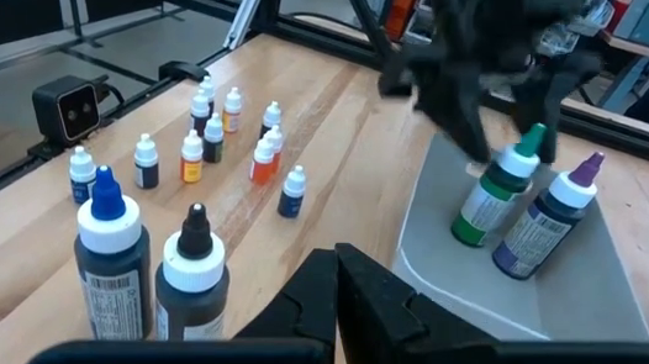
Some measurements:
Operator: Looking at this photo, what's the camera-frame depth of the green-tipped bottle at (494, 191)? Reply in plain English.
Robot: Somewhere near 0.323 meters.
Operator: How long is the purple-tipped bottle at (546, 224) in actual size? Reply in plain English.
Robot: Maybe 0.119 meters.
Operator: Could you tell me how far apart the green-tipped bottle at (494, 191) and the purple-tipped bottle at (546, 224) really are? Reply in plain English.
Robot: ~0.043 meters
